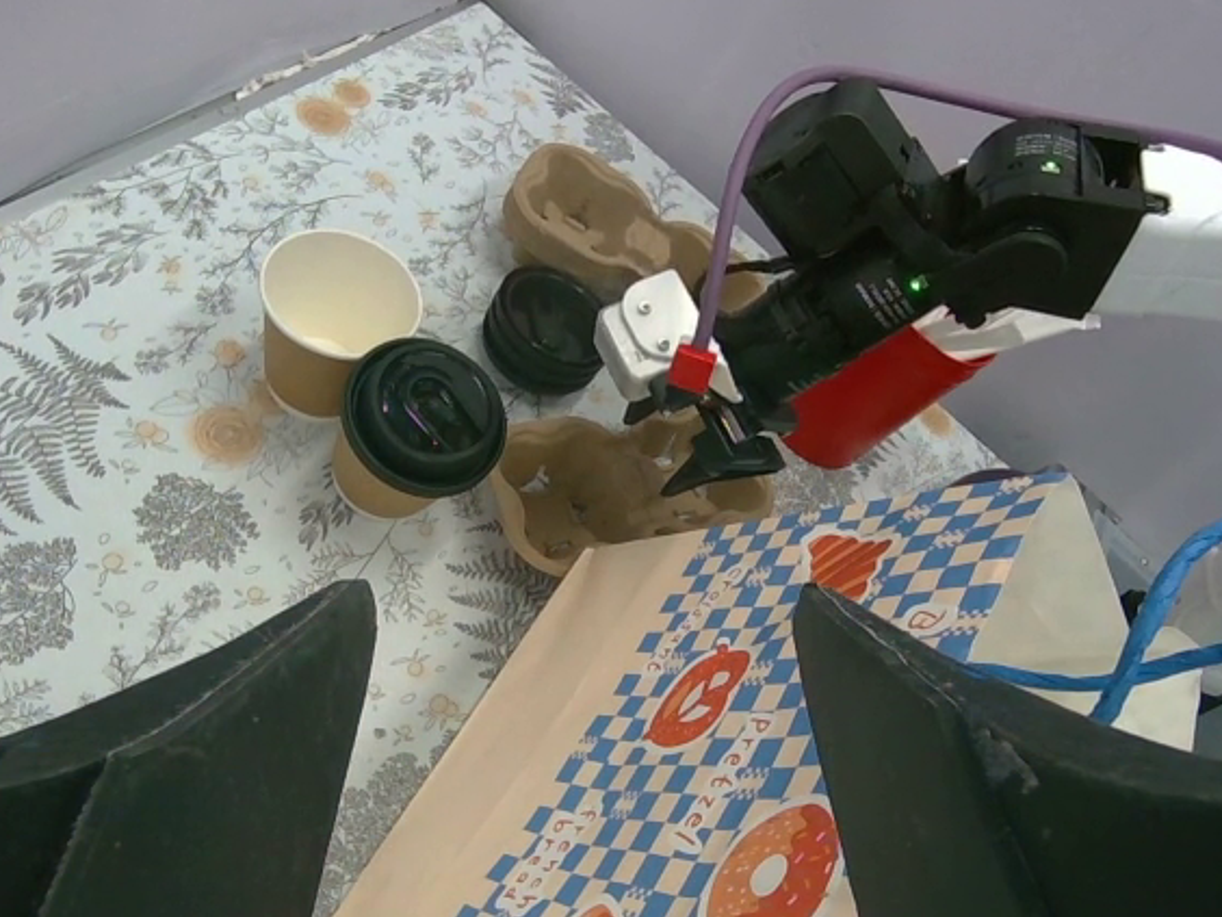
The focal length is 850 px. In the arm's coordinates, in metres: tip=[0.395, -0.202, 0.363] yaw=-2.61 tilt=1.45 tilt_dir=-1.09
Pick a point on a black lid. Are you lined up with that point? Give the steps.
Black lid: at (423, 410)
Spot straight below the gripper: (298, 871)
Error right in the picture ≈ 0.008 m
Error up in the picture ≈ 0.205 m
Picture right, in the arm's axes = (cos(yaw), sin(yaw)) = (cos(-2.61), sin(-2.61)) = (-0.862, -0.507)
Picture up, in the arm's axes = (-sin(yaw), cos(yaw)) = (0.507, -0.862)
Move = error right * picture right + error up * picture up = 0.008 * (-0.862, -0.507) + 0.205 * (0.507, -0.862) = (0.097, -0.181) m
Target = tip + move = (0.395, -0.202) + (0.097, -0.181) = (0.492, -0.383) m
Length of the move = sqrt(0.097^2 + (-0.181)^2) = 0.205 m
Lined up (within 0.02 m)? 0.205 >= 0.02, so no
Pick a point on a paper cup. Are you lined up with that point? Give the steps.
Paper cup: at (341, 295)
Spot straight below the gripper: (298, 871)
Error right in the picture ≈ -0.043 m (as if seen from straight overhead; perspective puts the point's pixel right of the landing spot)
Error up in the picture ≈ 0.290 m
Picture right, in the arm's axes = (cos(yaw), sin(yaw)) = (cos(-2.61), sin(-2.61)) = (-0.862, -0.507)
Picture up, in the arm's axes = (-sin(yaw), cos(yaw)) = (0.507, -0.862)
Move = error right * picture right + error up * picture up = -0.043 * (-0.862, -0.507) + 0.290 * (0.507, -0.862) = (0.184, -0.228) m
Target = tip + move = (0.395, -0.202) + (0.184, -0.228) = (0.579, -0.430) m
Length of the move = sqrt(0.184^2 + (-0.228)^2) = 0.293 m
Lined up (within 0.02 m)? 0.293 >= 0.02, so no
